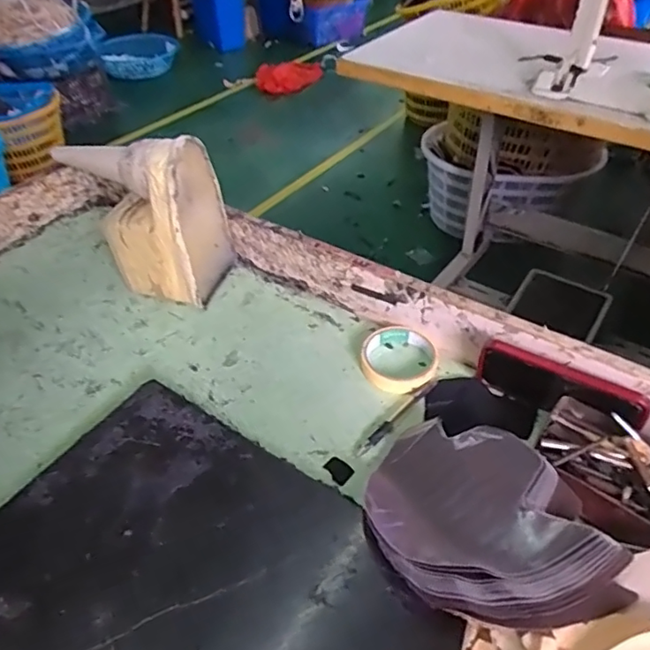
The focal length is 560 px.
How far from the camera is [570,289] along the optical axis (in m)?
1.849

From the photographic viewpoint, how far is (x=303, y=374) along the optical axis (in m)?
0.651

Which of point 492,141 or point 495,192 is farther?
point 495,192

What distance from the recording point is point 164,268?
716mm

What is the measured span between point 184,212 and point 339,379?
0.930 feet

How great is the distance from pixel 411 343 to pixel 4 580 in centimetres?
47.2

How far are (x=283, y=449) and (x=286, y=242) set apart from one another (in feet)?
0.926

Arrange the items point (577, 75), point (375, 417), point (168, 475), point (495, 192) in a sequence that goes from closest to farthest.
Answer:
point (168, 475)
point (375, 417)
point (577, 75)
point (495, 192)

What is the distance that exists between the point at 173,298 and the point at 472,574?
0.510 m

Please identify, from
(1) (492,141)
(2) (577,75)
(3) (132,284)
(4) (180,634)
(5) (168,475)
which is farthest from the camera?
(1) (492,141)

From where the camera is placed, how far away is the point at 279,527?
0.490 metres

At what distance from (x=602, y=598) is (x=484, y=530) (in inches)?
3.74

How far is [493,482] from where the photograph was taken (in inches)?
19.30

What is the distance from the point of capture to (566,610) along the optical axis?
1.345ft

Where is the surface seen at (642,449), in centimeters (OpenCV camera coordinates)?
(29.5, 11.5, 51.9)

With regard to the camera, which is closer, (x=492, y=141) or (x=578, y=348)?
(x=578, y=348)

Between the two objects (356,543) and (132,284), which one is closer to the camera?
(356,543)

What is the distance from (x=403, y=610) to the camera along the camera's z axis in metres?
0.434

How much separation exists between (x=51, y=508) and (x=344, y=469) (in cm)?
27.8

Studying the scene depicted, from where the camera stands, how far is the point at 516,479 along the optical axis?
0.485m

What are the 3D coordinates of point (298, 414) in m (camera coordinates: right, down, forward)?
(-0.028, 0.098, 0.610)

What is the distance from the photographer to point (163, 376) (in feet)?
2.184

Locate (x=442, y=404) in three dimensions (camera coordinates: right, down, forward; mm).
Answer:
(127, 87, 605)
